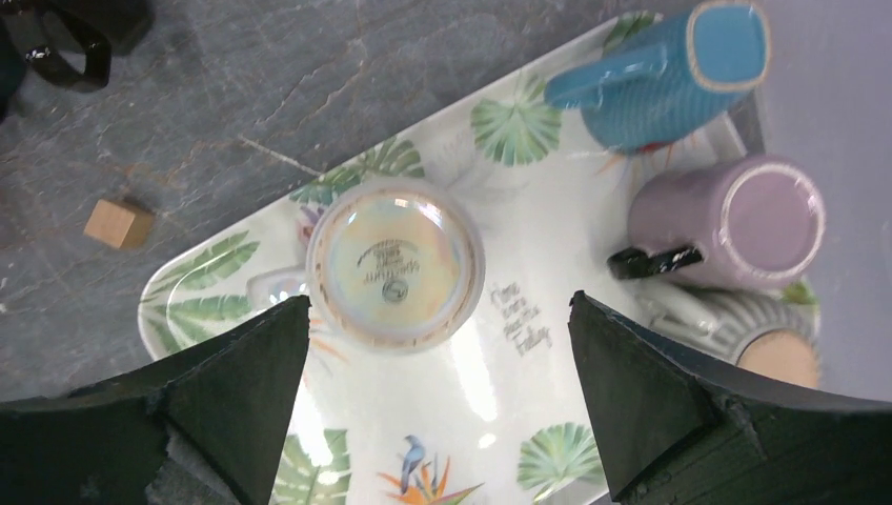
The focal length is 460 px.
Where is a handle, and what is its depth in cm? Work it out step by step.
Location: (642, 62)
Endpoints: (545, 101), (667, 60)
Size in the image = sqrt((667 - 545)^2 + (101 - 60)^2) = 129 px
Actual size ≈ 7.7 cm
Depth = focal length * actual size / size in the image = 460 * 7.7 / 129 = 27.5 cm
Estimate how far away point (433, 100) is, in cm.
33.7
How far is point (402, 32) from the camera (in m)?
0.33
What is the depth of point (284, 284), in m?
0.24
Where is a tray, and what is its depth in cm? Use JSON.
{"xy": [460, 412], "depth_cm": 34.0}
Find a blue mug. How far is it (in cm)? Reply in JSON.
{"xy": [689, 65], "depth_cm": 24.3}
